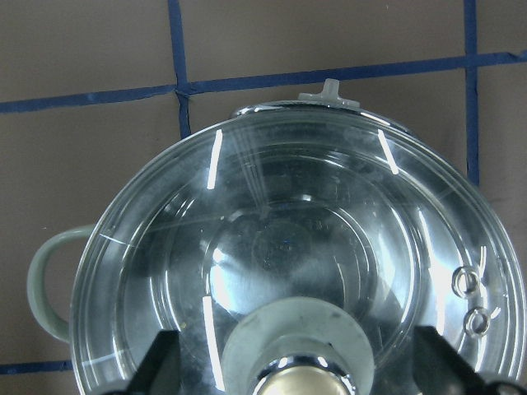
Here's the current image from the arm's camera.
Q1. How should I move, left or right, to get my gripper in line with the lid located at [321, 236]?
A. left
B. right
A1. B

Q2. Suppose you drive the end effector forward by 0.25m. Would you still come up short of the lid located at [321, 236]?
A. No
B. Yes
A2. A

